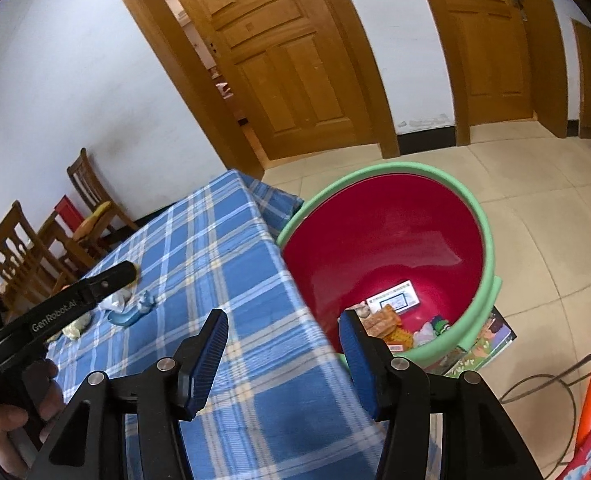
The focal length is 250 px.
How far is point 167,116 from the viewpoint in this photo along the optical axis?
120.1 centimetres

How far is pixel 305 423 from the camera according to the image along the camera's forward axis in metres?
0.129

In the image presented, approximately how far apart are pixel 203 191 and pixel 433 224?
39.1cm

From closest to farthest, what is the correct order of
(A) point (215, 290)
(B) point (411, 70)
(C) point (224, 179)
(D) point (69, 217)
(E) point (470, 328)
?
(E) point (470, 328) < (A) point (215, 290) < (C) point (224, 179) < (B) point (411, 70) < (D) point (69, 217)

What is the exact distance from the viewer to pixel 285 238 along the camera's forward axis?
31.3 cm

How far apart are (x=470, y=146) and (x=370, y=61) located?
0.714 m

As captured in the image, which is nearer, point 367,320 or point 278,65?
point 367,320

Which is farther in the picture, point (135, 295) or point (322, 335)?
point (135, 295)

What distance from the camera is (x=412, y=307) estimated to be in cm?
40.1

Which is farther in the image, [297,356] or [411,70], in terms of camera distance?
[411,70]

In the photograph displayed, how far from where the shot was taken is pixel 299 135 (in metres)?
1.560

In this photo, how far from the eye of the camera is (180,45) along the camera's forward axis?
38.30 inches

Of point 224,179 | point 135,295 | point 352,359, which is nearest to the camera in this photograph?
point 352,359

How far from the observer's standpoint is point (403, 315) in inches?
15.84

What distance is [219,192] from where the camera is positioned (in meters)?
0.420

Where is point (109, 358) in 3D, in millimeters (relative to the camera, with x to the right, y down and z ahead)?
(-238, 150, 234)

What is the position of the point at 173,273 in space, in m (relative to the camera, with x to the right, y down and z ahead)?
(-0.157, 0.042, 0.299)

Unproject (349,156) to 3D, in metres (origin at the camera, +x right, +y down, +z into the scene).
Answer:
(0.325, -0.498, 1.433)

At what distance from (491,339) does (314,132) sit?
1.481 meters

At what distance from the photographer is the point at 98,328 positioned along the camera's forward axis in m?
0.284

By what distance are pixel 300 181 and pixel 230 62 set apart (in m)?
0.899

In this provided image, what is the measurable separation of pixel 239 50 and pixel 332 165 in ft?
3.038

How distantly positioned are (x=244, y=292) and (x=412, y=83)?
1.248 meters
